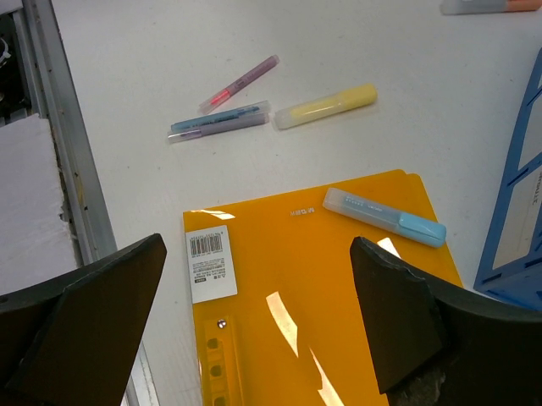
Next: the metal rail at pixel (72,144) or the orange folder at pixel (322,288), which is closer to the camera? The orange folder
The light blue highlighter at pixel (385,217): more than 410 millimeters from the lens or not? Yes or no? No
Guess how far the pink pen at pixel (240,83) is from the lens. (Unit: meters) About 0.413 meters
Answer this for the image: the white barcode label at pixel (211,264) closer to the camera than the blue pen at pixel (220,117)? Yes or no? Yes
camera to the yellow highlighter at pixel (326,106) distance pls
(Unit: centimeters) About 37.7 centimeters
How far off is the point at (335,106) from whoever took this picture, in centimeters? About 37.7 centimeters
